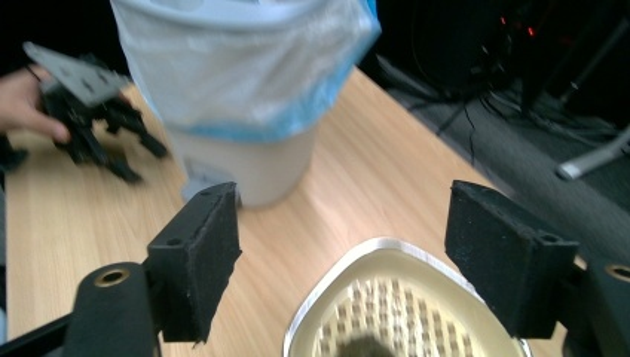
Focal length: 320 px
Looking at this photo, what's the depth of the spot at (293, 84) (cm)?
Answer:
27.3 centimetres
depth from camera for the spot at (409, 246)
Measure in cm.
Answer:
25.8 centimetres
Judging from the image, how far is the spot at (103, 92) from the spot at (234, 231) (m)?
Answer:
0.377 metres
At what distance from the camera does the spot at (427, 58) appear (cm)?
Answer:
173.4 centimetres
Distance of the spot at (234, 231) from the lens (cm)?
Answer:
9.4 centimetres
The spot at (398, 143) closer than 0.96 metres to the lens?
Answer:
yes
